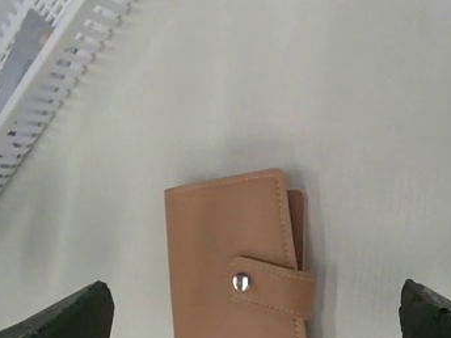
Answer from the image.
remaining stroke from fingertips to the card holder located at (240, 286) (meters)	0.056
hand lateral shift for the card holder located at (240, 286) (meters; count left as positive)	+0.010
